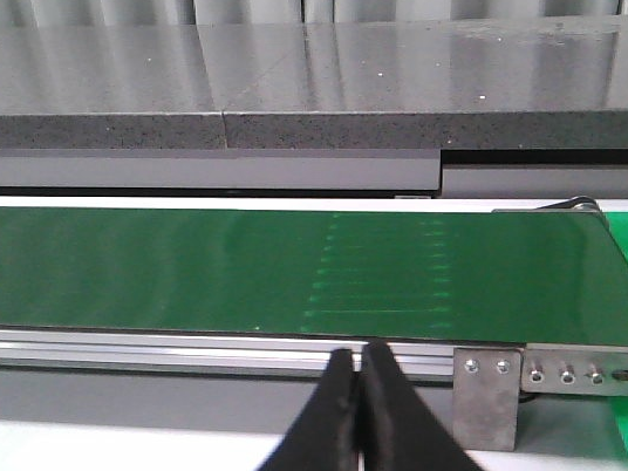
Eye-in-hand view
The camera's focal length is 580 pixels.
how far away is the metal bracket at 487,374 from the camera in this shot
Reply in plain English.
In this image, the depth of the metal bracket at 487,374 is roughly 29.4 cm.
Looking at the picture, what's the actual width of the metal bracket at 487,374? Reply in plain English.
The metal bracket at 487,374 is roughly 3.3 cm across.
